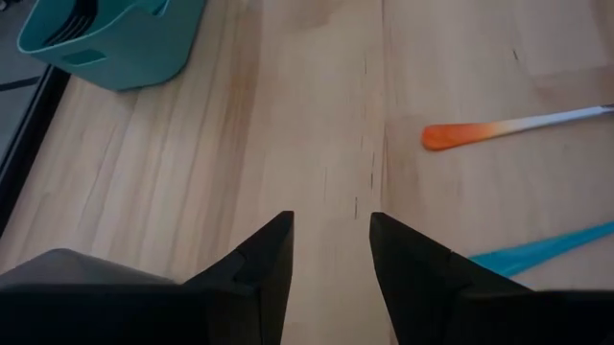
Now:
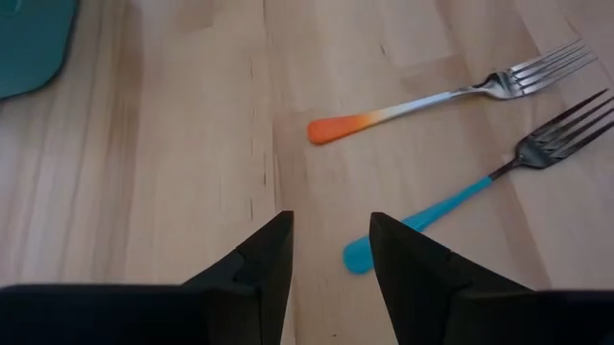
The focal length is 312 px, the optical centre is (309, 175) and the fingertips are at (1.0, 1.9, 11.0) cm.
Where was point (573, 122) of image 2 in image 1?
out of view
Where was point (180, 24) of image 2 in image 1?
[296, 22]
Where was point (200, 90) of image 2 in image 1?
[311, 87]
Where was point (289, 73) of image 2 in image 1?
[405, 75]
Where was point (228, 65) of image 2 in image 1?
[341, 64]
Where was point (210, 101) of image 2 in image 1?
[321, 97]
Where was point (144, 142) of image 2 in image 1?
[255, 133]
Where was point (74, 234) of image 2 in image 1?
[187, 211]
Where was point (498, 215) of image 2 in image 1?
out of view
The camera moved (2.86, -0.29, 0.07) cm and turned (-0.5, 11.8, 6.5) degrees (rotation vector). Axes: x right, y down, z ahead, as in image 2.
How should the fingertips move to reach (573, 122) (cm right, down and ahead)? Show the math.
Same point in image 1: out of view, so can't triangulate
Depth ≈ 18.2 cm
Right of the camera ≈ 15.7 cm
Down from the camera ≈ -3.2 cm
Offset = (right, down, depth) − fingertips = (15.7, -3.2, 18.2) − (1.0, 1.9, 11.0) = (14.7, -5.1, 7.2) cm
Would the fingertips close on that exact spot? no
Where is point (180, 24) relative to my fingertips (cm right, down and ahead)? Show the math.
Same point in image 1: (296, 22)
Lens distortion: small
Corrected for the turn = (296, 22) rotated by (0.5, -11.8, -6.5) degrees = (212, 19)
Shift in x = 212 − 180 = 32 px
Pixels from centre = 212 − 309 = -97 px
Depth = (focal length × move right − pixels from centre × move ahead) / shift = (312 × 2.86 − (-97) × 0.07) / 32 = (892.32 − (-6.79)) / 32 = 899.11 / 32 = 28.1 cm
Right of the camera ≈ -11.7 cm
Down from the camera ≈ -13.8 cm
Offset = (right, down, depth) − fingertips = (-11.7, -13.8, 28.1) − (1.0, 1.9, 11.0) = (-12.7, -15.7, 17.1) cm
Would the fingertips close on that exact spot? no
